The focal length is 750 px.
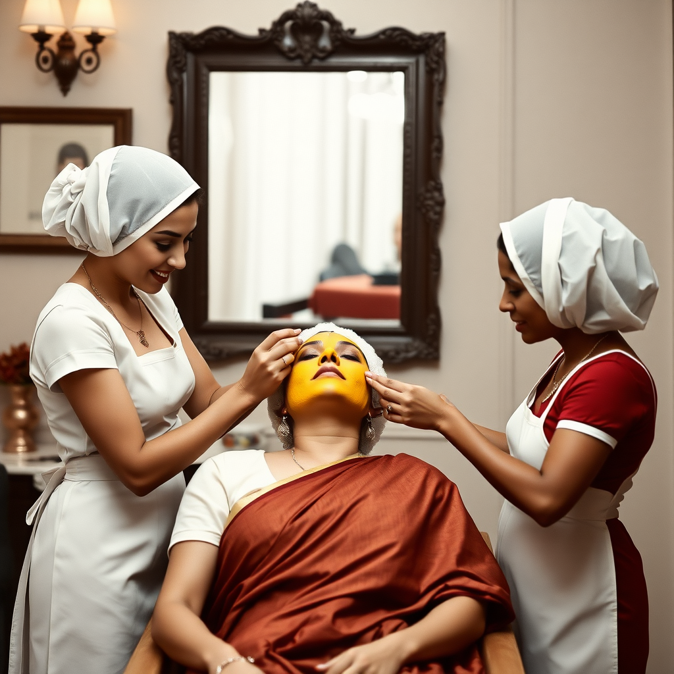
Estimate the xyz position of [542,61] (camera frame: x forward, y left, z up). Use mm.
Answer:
(3277, -896, 1199)

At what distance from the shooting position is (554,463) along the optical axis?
60.1 inches

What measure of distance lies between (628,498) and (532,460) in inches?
75.3

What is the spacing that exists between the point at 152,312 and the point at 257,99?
1676 millimetres

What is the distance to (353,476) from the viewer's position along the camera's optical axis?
1.76 metres

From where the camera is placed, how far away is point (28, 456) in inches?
129

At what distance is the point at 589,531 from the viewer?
1.68m

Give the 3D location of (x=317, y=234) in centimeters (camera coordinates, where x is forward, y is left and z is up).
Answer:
(338, 9, 46)

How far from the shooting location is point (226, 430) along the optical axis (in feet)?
5.75

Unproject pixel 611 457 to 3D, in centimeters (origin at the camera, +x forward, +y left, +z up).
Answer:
(163, -60, -26)

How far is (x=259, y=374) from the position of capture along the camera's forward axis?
1762 millimetres

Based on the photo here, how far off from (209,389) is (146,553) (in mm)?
500

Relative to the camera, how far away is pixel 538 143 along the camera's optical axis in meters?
3.30

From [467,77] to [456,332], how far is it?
112cm

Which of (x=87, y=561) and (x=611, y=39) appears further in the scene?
(x=611, y=39)

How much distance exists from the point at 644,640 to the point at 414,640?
58 cm

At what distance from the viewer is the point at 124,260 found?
1.73 metres

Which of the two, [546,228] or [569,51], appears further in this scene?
[569,51]

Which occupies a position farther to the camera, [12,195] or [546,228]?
[12,195]

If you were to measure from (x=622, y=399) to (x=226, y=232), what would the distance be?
2238 mm

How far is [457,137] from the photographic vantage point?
3.31 meters
